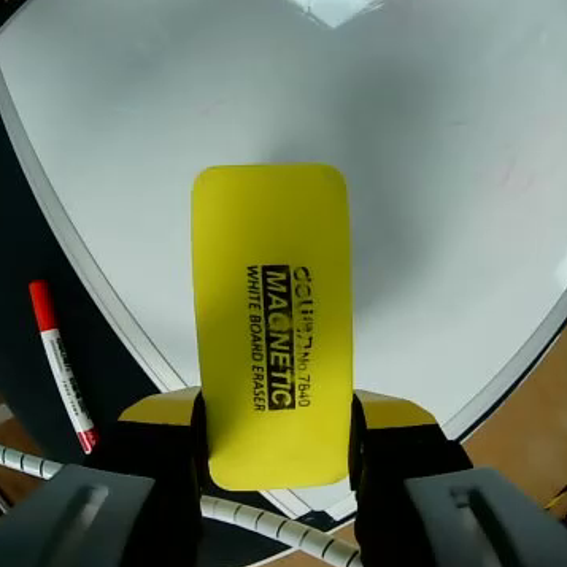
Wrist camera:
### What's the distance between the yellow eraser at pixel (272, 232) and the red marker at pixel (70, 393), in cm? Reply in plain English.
The estimated distance from the red marker at pixel (70, 393) to the yellow eraser at pixel (272, 232) is 21.0 centimeters.

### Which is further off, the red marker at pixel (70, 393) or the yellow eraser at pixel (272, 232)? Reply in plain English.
Of the red marker at pixel (70, 393) and the yellow eraser at pixel (272, 232), the more remote from the camera is the red marker.

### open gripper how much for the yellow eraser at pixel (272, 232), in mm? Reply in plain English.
A grasp on the yellow eraser at pixel (272, 232) requires a jaw opening of about 43 millimeters.

